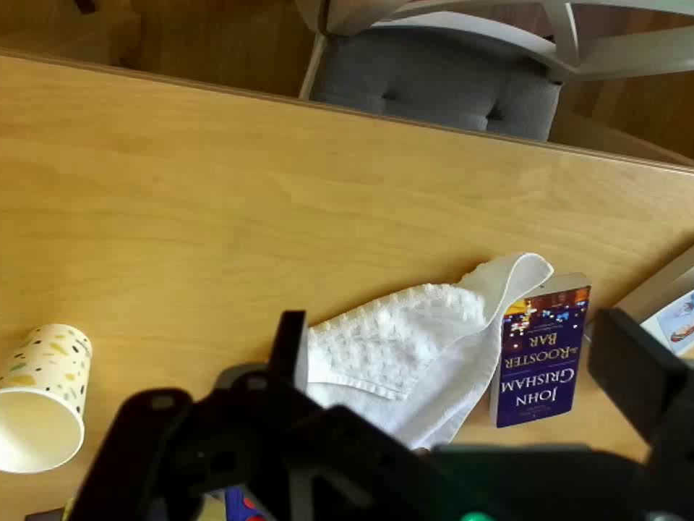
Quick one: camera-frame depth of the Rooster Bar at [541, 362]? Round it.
64 cm.
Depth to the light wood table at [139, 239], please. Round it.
49 cm.
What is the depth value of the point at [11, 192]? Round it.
45 cm.
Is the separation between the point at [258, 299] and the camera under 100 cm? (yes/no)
Yes.
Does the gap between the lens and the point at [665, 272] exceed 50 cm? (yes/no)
Yes.
